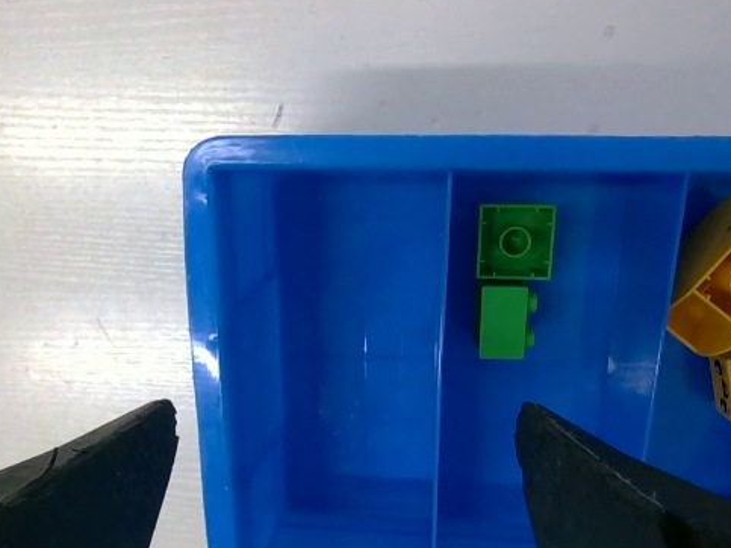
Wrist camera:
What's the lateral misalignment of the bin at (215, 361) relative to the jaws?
Left by 5 cm.
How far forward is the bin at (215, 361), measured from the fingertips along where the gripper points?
5 cm.
